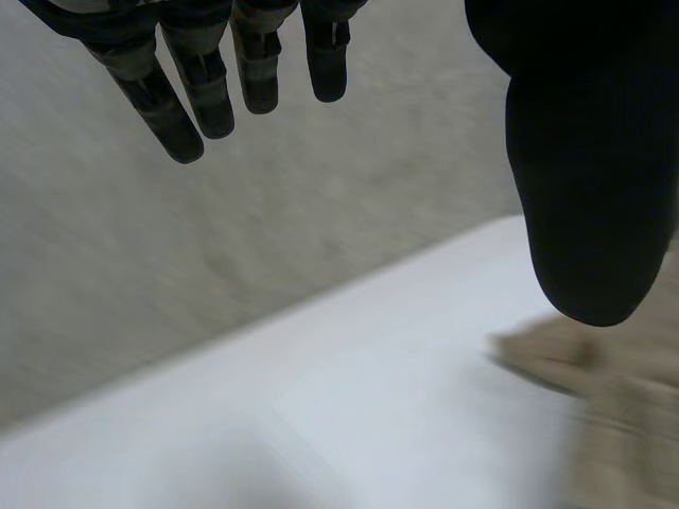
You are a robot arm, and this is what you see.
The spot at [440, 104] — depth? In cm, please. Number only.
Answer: 76.7
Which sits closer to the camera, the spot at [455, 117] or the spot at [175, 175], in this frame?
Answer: spot at [175, 175]
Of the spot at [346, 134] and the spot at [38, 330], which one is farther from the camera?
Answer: spot at [346, 134]
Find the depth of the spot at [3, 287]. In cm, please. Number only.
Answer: 46.7
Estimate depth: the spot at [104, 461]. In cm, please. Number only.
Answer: 38.4
